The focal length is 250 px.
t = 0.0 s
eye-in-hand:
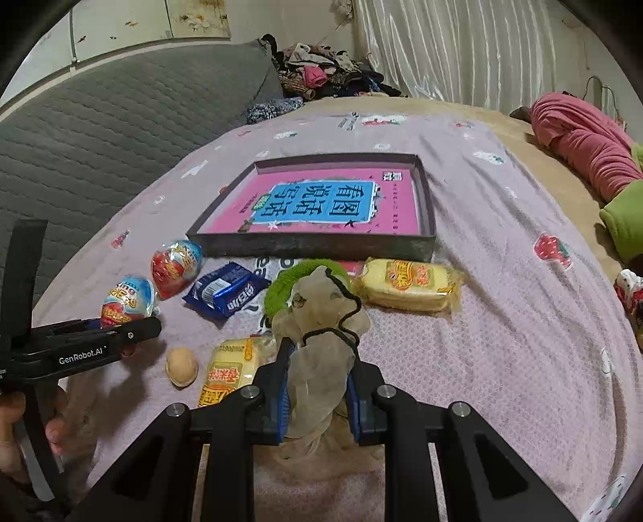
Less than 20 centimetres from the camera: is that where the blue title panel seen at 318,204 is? No.
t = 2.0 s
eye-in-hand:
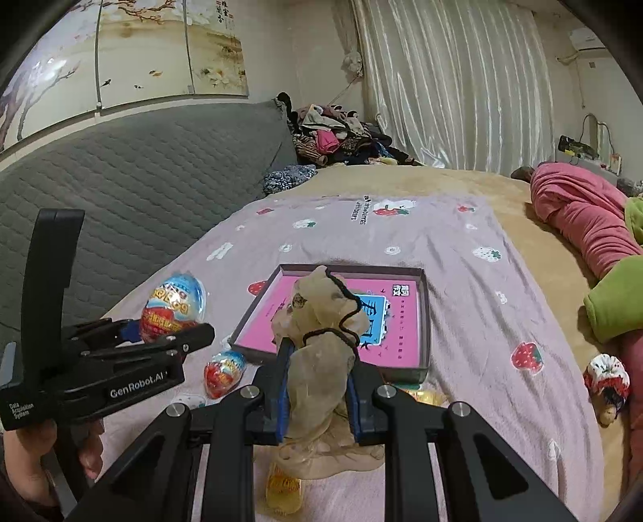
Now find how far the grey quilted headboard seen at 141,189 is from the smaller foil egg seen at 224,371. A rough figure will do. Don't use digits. Seventy-two centimetres.
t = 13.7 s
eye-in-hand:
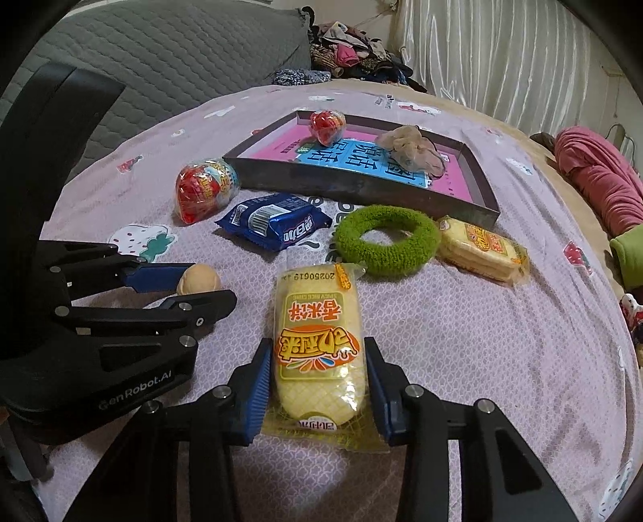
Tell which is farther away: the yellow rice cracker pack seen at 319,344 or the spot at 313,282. The spot at 313,282.
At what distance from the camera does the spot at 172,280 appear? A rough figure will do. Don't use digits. Fourteen centimetres.
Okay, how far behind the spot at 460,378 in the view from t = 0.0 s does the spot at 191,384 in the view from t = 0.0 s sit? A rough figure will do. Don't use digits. Three centimetres.
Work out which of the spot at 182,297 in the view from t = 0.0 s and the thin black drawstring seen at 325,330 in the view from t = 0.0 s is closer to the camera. The thin black drawstring seen at 325,330 in the view from t = 0.0 s.
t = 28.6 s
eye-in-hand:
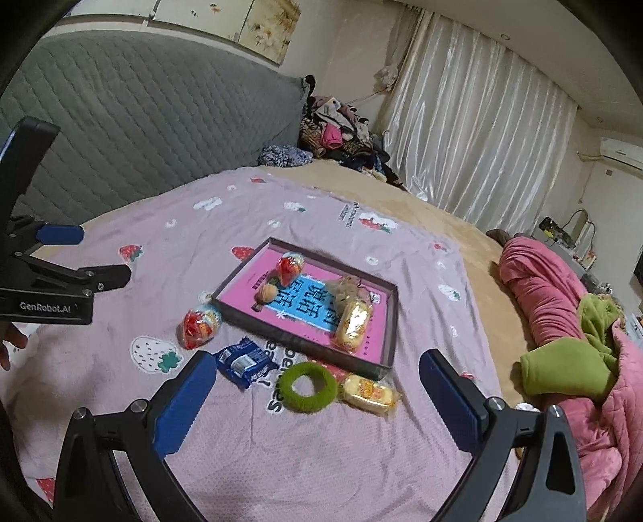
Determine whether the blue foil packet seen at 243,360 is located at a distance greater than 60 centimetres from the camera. No.
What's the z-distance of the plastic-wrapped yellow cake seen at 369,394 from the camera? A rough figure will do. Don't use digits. Thirty-one centimetres.
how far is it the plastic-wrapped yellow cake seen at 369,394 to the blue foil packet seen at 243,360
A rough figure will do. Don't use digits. Seventeen centimetres.
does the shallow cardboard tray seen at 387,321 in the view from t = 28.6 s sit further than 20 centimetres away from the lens Yes.
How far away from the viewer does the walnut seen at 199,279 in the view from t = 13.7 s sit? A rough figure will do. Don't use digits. Thirteen centimetres.
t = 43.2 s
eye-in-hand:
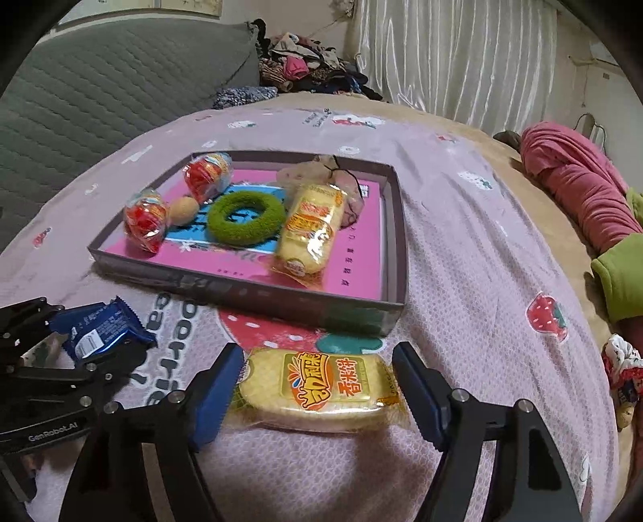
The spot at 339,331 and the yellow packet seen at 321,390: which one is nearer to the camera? The yellow packet seen at 321,390.
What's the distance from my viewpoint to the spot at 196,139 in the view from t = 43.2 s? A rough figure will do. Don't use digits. Forty-three centimetres.
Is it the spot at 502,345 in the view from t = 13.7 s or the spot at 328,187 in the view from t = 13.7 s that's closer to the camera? The spot at 502,345 in the view from t = 13.7 s.
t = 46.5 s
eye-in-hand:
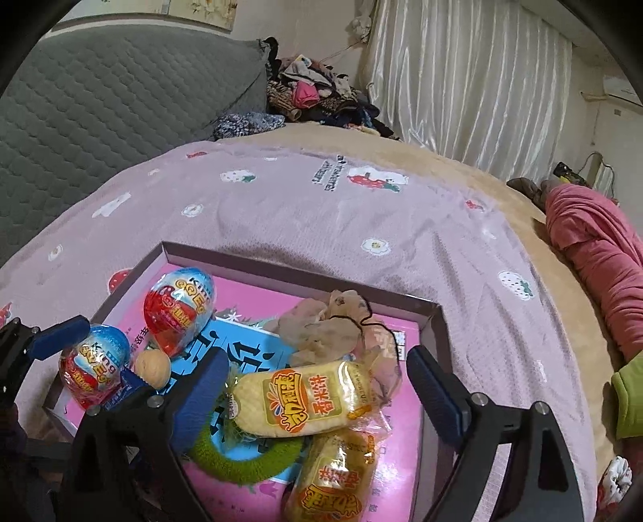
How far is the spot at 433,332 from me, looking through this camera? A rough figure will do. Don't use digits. Twenty-one centimetres.
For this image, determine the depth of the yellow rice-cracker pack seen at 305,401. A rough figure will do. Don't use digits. Twelve centimetres.
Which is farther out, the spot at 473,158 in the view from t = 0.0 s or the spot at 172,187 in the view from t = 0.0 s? The spot at 172,187 in the view from t = 0.0 s.
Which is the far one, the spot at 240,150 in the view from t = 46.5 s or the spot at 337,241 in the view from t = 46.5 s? The spot at 240,150 in the view from t = 46.5 s.
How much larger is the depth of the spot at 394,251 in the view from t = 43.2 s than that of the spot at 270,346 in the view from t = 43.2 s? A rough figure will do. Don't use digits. Five centimetres.
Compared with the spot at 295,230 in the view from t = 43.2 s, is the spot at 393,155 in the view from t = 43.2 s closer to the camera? No.
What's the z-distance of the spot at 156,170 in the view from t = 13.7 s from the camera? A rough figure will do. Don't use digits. Twenty-eight centimetres.
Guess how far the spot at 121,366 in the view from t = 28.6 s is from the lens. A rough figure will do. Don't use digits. Twenty-four centimetres.
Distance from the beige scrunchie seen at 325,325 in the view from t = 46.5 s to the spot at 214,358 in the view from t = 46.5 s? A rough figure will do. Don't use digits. Eight centimetres.
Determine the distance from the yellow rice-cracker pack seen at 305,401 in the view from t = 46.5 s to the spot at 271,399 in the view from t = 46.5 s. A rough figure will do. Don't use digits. Two centimetres.
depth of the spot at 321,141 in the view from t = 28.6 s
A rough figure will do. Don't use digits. One hundred sixty centimetres.
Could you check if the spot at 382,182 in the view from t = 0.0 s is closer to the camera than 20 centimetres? No.
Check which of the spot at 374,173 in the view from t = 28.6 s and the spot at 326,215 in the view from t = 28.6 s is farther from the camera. The spot at 374,173 in the view from t = 28.6 s.
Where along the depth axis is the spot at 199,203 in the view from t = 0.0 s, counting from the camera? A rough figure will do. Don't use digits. Forty-one centimetres.
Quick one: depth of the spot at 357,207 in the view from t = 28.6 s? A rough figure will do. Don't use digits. Ninety-two centimetres.
